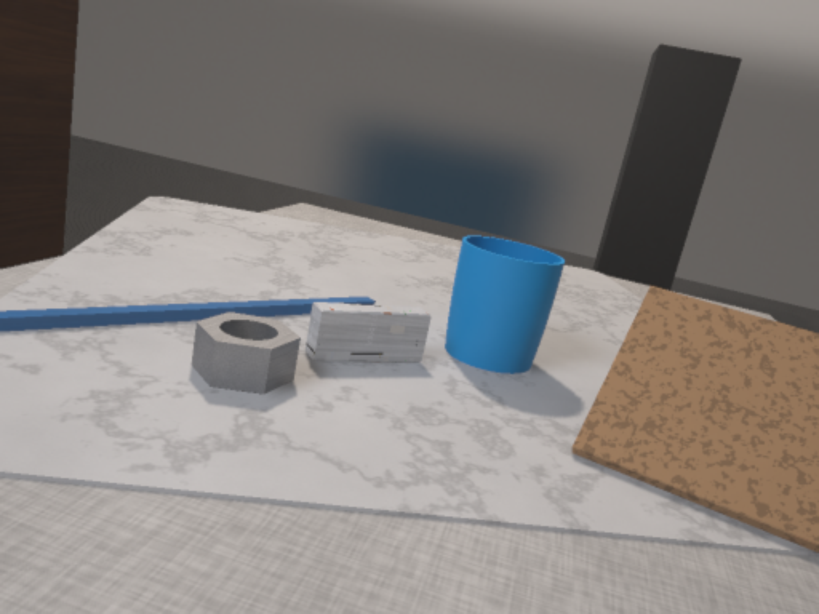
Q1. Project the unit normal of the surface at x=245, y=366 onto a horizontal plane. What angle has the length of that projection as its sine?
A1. About 90 deg.

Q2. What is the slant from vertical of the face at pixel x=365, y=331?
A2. About 0 deg.

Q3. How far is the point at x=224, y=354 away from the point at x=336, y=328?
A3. About 66 mm.

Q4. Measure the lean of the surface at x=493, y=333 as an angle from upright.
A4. About 4 deg.

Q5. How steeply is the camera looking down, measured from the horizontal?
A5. About 16 deg.

